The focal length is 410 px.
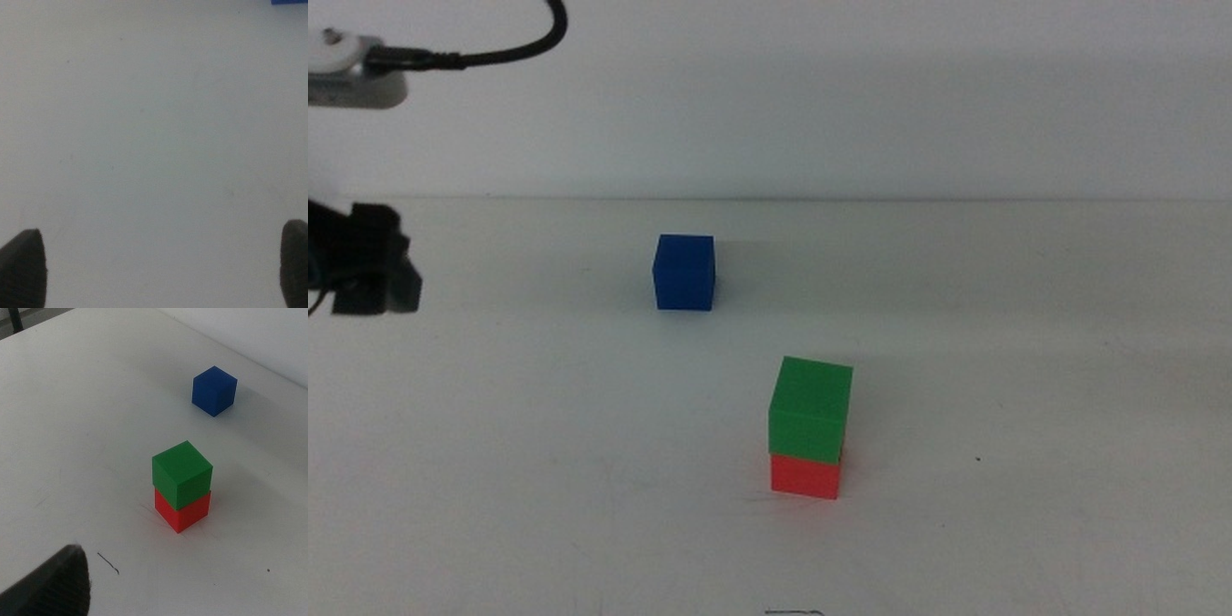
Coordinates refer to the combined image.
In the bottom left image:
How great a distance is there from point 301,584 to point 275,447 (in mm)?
227

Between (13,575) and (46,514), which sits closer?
(13,575)

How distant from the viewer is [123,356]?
771mm

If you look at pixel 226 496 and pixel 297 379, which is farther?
pixel 297 379

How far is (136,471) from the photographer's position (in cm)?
58.2

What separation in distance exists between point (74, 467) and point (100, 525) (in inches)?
4.15

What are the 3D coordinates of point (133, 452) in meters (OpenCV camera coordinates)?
(-0.030, -0.014, 0.607)

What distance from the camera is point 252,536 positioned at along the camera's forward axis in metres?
0.51

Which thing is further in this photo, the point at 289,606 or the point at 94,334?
the point at 94,334

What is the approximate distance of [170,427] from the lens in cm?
64.6

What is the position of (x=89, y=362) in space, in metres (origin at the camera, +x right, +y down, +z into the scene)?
(-0.115, -0.180, 0.756)

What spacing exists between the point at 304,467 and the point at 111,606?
338 millimetres

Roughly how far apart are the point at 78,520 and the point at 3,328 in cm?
58.7

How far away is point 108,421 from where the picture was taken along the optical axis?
2.139 ft

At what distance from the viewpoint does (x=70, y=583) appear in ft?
0.33

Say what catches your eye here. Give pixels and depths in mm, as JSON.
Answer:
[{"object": "red cube", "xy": [182, 512], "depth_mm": 486}, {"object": "green cube", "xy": [182, 470], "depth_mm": 453}, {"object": "blue cube", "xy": [214, 391], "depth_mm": 631}]

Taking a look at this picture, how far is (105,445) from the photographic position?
0.62 metres

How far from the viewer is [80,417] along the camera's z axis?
65.7 cm
